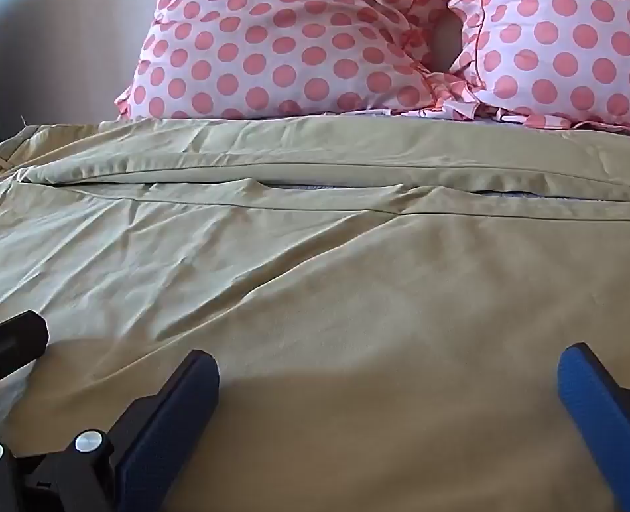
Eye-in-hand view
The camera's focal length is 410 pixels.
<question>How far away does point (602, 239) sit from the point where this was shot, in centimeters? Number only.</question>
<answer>16.2</answer>
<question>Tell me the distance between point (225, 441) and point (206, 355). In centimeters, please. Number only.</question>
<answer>2.5</answer>
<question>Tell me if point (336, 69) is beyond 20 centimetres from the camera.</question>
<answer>yes</answer>
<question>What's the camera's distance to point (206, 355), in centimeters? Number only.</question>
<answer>11.2</answer>
